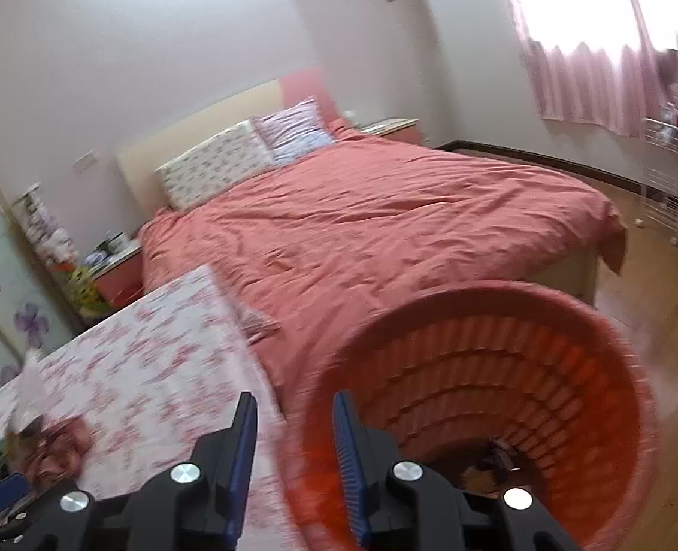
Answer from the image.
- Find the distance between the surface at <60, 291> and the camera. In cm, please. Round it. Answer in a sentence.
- In camera coordinates, the surface at <60, 291> has a depth of 209 cm.
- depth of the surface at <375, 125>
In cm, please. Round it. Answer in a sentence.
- The surface at <375, 125> appears at a camera distance of 264 cm.
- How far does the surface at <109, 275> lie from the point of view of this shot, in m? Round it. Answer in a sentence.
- Measured from the camera, the surface at <109, 275> is 1.96 m away.
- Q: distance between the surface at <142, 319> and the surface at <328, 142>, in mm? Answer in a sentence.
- The surface at <142, 319> and the surface at <328, 142> are 2053 mm apart.
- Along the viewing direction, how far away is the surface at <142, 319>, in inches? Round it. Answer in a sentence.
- In camera coordinates, the surface at <142, 319> has a depth of 19 in.
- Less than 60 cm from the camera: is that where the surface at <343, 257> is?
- no
